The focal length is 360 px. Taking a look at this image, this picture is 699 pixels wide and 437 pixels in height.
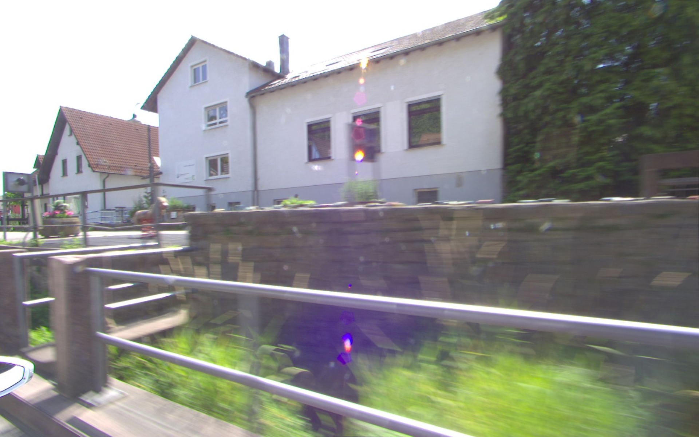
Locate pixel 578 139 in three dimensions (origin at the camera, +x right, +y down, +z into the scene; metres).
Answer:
(6.17, -2.22, 9.65)

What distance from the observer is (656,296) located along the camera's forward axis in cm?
376

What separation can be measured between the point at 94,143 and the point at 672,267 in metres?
32.5

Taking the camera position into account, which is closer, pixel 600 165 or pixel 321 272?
pixel 321 272

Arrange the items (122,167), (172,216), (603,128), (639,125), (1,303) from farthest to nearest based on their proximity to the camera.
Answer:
1. (122,167)
2. (172,216)
3. (639,125)
4. (603,128)
5. (1,303)

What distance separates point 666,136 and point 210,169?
19850 mm

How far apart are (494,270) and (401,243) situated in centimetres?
104

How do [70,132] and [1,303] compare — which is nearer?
[1,303]

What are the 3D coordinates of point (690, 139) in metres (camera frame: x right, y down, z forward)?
(8.91, -2.16, 9.34)

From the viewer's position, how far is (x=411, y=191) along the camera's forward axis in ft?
46.0

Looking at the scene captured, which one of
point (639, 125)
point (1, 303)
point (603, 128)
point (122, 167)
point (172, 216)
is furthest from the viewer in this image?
point (122, 167)

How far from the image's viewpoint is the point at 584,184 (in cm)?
960

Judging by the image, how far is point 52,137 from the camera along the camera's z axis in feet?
93.2

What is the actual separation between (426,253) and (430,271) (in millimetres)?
196

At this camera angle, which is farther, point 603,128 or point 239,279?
point 603,128

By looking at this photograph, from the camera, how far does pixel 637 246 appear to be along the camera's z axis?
12.5 feet

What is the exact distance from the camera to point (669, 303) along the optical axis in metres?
3.72

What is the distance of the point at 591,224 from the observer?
12.5 feet

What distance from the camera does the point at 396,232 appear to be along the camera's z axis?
4.02 m

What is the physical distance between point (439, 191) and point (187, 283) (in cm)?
1066

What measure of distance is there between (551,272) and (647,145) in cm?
848

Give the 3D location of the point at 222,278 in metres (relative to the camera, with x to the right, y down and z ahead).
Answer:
(-1.53, 0.61, 4.30)

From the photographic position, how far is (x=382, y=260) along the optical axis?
4029 mm
